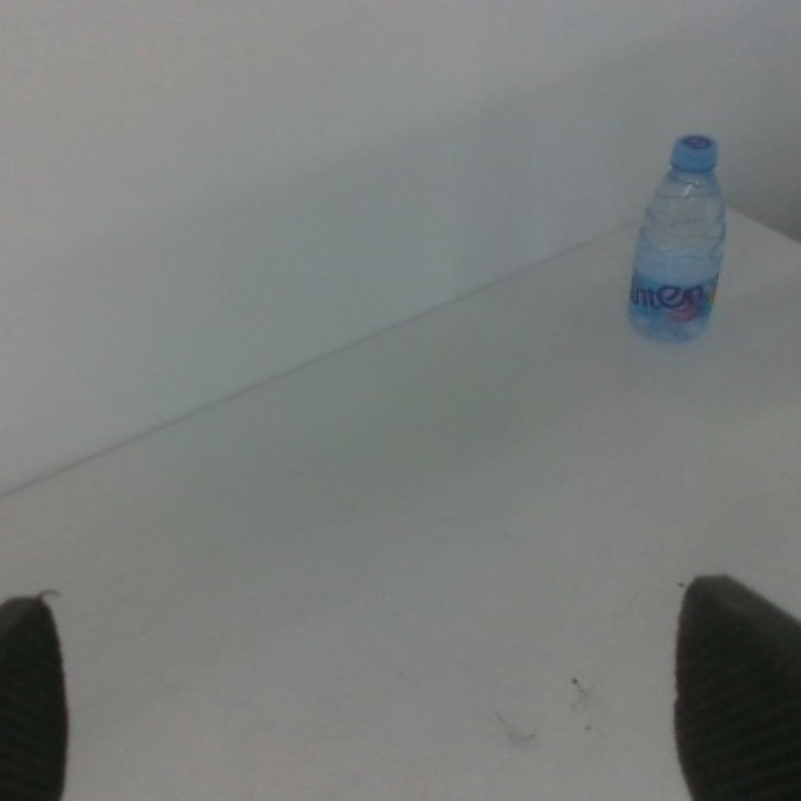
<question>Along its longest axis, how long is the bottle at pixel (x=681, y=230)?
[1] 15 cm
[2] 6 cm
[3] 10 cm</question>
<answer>1</answer>
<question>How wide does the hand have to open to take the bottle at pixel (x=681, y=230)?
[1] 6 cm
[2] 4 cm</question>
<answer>1</answer>
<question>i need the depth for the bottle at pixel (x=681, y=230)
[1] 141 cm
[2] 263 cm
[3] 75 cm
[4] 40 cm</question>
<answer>3</answer>
